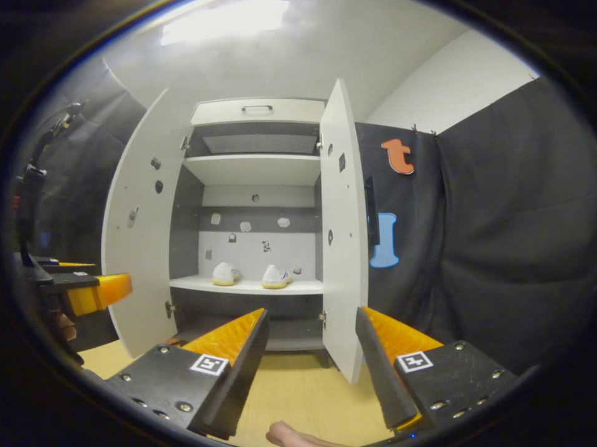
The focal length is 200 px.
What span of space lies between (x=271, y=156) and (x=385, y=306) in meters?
0.949

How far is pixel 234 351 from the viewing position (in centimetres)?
8.3

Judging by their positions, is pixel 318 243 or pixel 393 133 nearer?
pixel 318 243

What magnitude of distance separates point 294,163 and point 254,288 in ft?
1.530

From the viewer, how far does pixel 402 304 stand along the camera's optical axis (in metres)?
0.882

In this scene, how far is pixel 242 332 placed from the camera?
105mm

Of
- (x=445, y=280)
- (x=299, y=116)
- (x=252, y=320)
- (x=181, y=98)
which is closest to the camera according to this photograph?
(x=252, y=320)

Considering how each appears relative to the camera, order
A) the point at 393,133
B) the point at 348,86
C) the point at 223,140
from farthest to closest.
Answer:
1. the point at 348,86
2. the point at 393,133
3. the point at 223,140

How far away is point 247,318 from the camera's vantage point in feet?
0.411

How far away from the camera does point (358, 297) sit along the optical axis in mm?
279

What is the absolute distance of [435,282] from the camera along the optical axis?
0.898 m

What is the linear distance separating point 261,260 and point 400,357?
76.5cm

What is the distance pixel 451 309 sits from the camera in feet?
2.481

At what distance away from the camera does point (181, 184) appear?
1.951 ft

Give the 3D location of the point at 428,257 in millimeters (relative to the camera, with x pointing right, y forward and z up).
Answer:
(709, 906, -212)

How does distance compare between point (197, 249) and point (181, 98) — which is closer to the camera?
point (181, 98)

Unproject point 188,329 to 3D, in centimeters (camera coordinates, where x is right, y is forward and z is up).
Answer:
(-37.9, 50.6, -39.8)

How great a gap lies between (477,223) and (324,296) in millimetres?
893

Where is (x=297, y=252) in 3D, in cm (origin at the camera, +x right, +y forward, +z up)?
(-0.4, 80.9, -13.8)

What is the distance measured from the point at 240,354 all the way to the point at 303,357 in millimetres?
684

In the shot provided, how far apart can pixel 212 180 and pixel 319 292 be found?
2.148ft

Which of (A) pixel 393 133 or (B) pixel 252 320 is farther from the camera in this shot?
(A) pixel 393 133

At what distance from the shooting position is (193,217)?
720 millimetres
